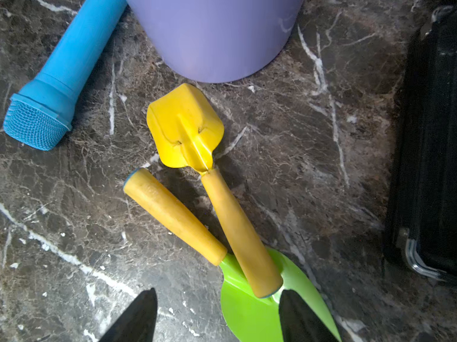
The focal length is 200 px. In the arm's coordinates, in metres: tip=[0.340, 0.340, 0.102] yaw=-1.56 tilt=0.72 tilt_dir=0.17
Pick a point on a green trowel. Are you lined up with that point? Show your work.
Green trowel: pixel (245, 305)
Going straight down, the gripper lands at: (229, 272)
Offset right in the image: about 0.013 m
Offset up in the image: about -0.024 m
Image right, in the arm's axes = (cos(yaw), sin(yaw)) = (cos(-1.56), sin(-1.56)) = (0.011, -1.000)
Image up, in the arm's axes = (-sin(yaw), cos(yaw)) = (1.000, 0.011)
Move = offset right * image right + offset up * image up = 0.013 * (0.011, -1.000) + (-0.024) * (1.000, 0.011) = (-0.024, -0.013) m
Target = tip + move = (0.340, 0.340) + (-0.024, -0.013) = (0.316, 0.327) m
Distance to move = sqrt((-0.024)^2 + (-0.013)^2) = 0.027 m
Lined up (within 0.02 m)? 0.027 >= 0.02, so no
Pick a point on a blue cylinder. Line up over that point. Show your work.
Blue cylinder: pixel (62, 70)
Going straight down, the gripper lands at: (229, 272)
Offset right in the image: about -0.161 m
Offset up in the image: about 0.175 m
Image right, in the arm's axes = (cos(yaw), sin(yaw)) = (cos(-1.56), sin(-1.56)) = (0.011, -1.000)
Image up, in the arm's axes = (-sin(yaw), cos(yaw)) = (1.000, 0.011)
Move = offset right * image right + offset up * image up = -0.161 * (0.011, -1.000) + 0.175 * (1.000, 0.011) = (0.173, 0.163) m
Target = tip + move = (0.340, 0.340) + (0.173, 0.163) = (0.513, 0.503) m
Distance to move = sqrt(0.173^2 + 0.163^2) = 0.238 m
Lined up already (within 0.02 m)? 0.238 >= 0.02, so no
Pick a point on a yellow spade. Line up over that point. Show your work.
Yellow spade: pixel (218, 194)
Going straight down, the gripper lands at: (229, 272)
Offset right in the image: about -0.006 m
Offset up in the image: about 0.058 m
Image right, in the arm's axes = (cos(yaw), sin(yaw)) = (cos(-1.56), sin(-1.56)) = (0.011, -1.000)
Image up, in the arm's axes = (-sin(yaw), cos(yaw)) = (1.000, 0.011)
Move = offset right * image right + offset up * image up = -0.006 * (0.011, -1.000) + 0.058 * (1.000, 0.011) = (0.058, 0.007) m
Target = tip + move = (0.340, 0.340) + (0.058, 0.007) = (0.398, 0.347) m
Distance to move = sqrt(0.058^2 + 0.007^2) = 0.058 m
Lined up already (within 0.02 m)? 0.058 >= 0.02, so no
